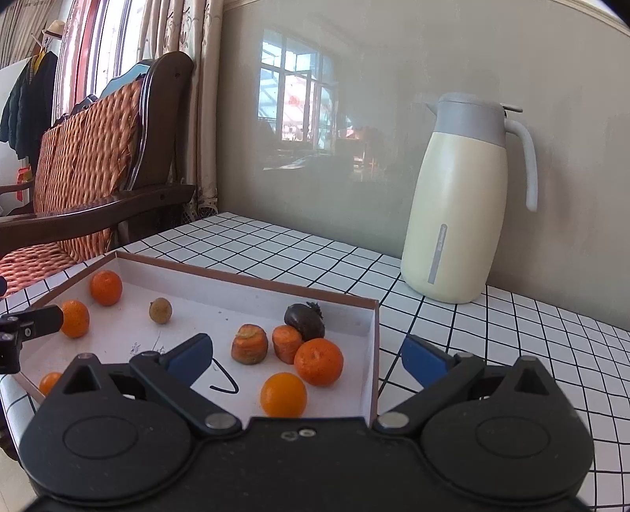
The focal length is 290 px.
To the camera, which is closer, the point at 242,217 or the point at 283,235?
the point at 283,235

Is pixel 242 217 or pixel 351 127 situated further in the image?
pixel 242 217

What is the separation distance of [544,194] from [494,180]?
166mm

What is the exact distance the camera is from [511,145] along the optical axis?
0.356 m

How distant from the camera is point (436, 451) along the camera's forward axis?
4.4 cm

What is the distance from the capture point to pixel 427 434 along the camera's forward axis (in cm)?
5.0

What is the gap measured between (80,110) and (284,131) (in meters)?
1.029

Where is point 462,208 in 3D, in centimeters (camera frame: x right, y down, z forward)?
(18.8, -7.1, 31.5)

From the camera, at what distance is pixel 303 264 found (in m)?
0.444

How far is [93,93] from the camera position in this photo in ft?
4.216

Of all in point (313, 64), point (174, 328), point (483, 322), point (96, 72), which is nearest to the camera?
point (174, 328)

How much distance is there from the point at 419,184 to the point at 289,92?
35.6 cm

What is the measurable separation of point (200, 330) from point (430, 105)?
1.342 feet

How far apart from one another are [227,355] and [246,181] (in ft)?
1.649

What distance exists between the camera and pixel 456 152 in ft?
0.992

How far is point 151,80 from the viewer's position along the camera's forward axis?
1.597ft

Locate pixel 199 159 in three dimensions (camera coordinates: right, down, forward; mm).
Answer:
(-262, -263, 650)

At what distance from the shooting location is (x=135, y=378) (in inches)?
2.84

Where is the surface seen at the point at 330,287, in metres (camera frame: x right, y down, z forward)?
(0.031, 0.027, 0.389)

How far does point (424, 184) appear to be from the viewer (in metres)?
0.349

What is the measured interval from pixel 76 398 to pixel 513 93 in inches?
22.31

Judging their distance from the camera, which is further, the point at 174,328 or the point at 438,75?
the point at 438,75

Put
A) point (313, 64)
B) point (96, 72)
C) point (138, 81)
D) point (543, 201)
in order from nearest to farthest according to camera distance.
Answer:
point (543, 201) < point (313, 64) < point (138, 81) < point (96, 72)
